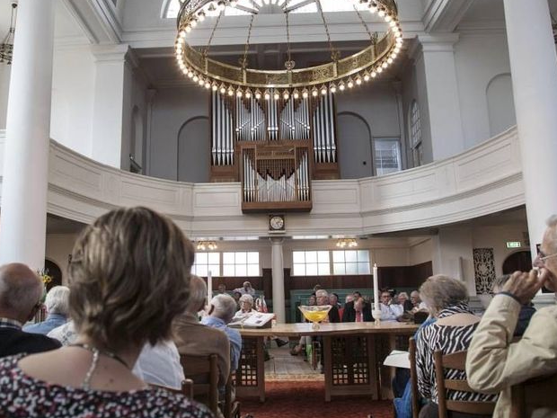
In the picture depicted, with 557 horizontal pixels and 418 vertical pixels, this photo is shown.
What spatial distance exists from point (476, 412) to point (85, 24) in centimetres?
1083

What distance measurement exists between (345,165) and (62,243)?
23.7 ft

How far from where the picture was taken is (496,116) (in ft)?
40.3

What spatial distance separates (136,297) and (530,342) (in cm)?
130

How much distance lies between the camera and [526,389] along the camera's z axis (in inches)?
74.0

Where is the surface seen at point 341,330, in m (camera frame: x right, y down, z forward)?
(0.63, 1.22, 5.94)

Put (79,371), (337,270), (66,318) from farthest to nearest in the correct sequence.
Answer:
1. (337,270)
2. (66,318)
3. (79,371)

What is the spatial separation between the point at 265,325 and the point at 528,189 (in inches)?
155

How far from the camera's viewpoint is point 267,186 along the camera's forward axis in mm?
12142

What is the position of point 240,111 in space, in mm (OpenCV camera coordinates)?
(-916, -2333, 13498)

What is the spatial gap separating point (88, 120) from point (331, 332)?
8.39m

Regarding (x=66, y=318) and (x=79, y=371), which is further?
(x=66, y=318)

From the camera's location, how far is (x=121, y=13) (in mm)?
12252

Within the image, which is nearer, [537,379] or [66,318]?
[537,379]

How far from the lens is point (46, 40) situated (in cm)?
772

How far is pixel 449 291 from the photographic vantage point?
328 centimetres

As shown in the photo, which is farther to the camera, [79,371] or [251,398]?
[251,398]

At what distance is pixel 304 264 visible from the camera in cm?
1510

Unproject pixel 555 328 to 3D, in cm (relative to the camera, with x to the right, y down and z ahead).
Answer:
(83, 36, 182)

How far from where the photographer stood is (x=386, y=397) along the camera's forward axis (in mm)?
6452

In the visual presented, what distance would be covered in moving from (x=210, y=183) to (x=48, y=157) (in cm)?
495

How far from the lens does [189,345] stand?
3344mm

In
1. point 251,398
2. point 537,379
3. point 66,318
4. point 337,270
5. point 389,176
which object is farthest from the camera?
point 337,270
